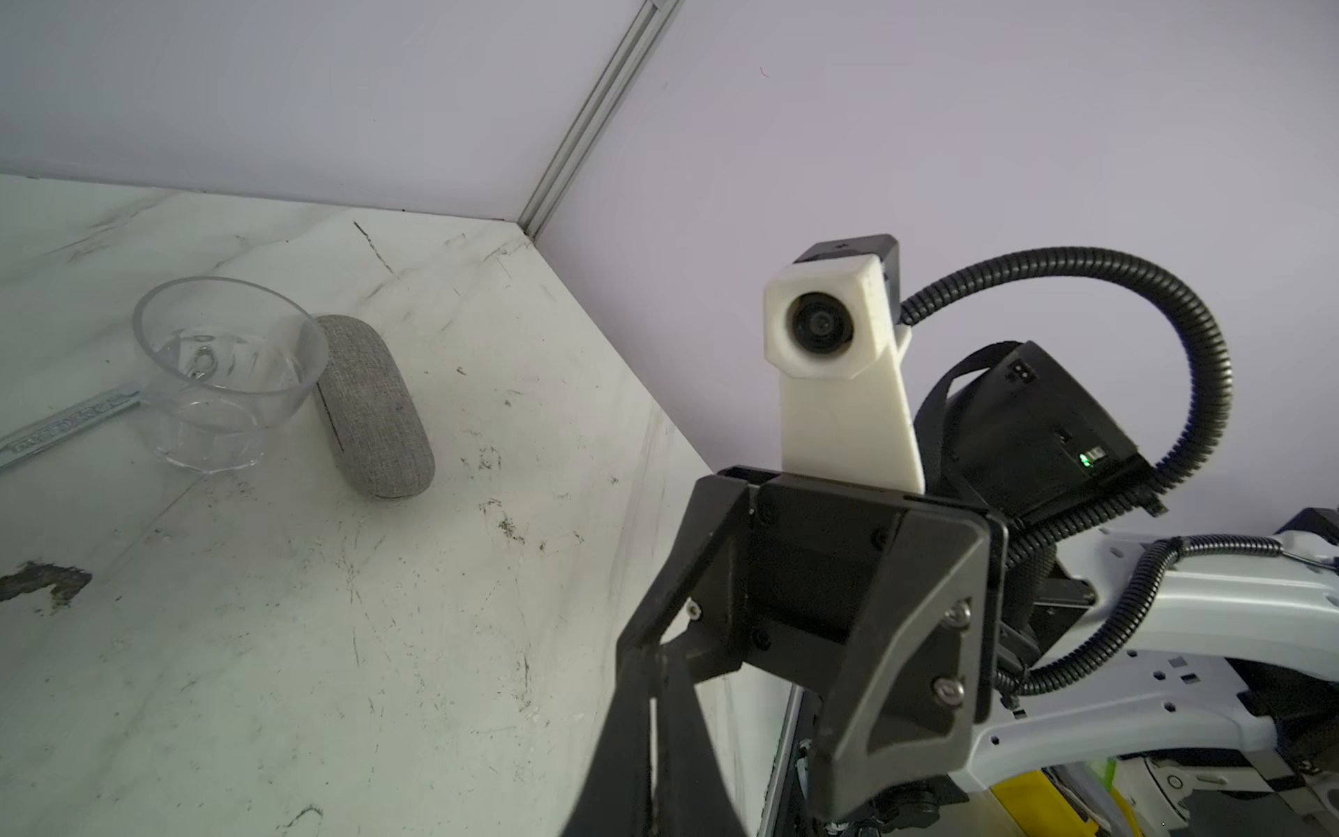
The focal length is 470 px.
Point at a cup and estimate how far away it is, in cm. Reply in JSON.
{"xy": [234, 353], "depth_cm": 30.4}
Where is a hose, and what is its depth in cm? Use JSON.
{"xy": [1206, 547], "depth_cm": 26.6}
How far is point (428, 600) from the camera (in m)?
0.338
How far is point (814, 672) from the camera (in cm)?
16.5
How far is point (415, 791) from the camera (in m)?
0.274
